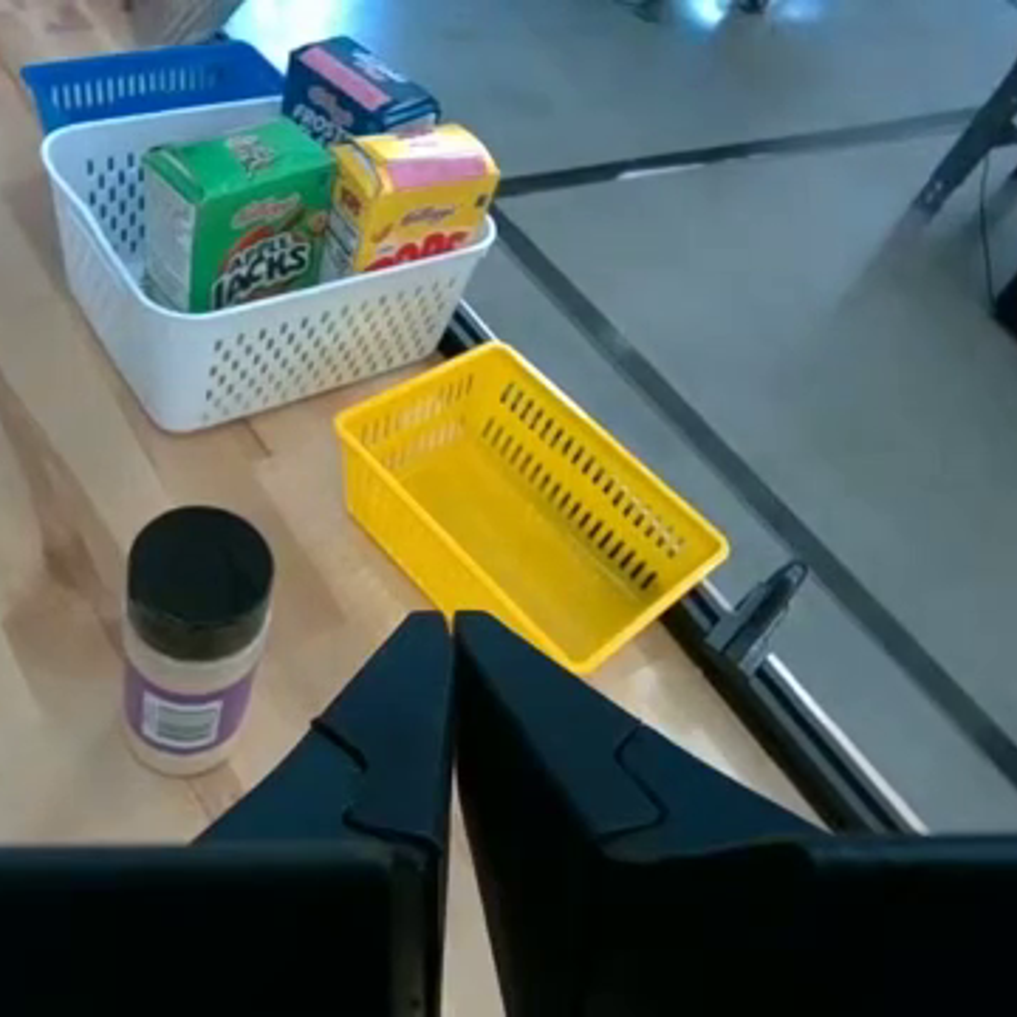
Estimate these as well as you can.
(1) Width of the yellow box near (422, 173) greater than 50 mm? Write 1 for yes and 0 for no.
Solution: 1
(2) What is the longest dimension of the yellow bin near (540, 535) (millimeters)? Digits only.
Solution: 160
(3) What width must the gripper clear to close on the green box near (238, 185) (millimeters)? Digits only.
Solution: 78
